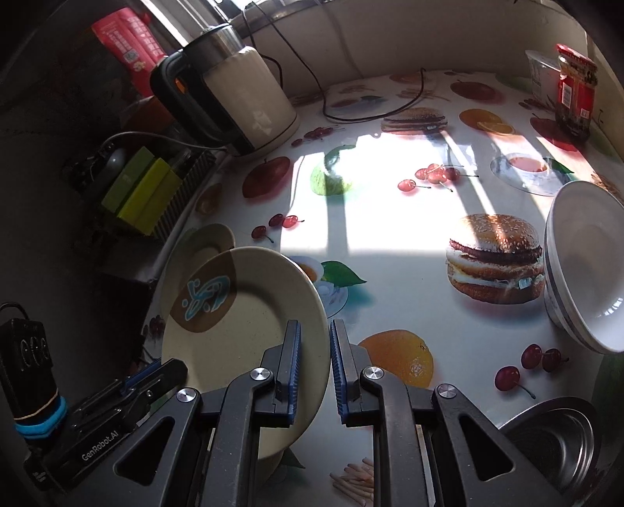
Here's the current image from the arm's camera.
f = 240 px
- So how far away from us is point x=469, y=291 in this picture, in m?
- about 0.15 meters
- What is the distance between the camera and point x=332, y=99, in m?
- about 0.38 meters
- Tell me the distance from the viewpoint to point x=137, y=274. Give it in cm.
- about 41 centimeters
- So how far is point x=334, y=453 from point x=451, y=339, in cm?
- about 12 centimeters
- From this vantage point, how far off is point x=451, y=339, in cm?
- about 15 centimeters
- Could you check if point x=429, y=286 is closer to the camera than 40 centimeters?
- yep
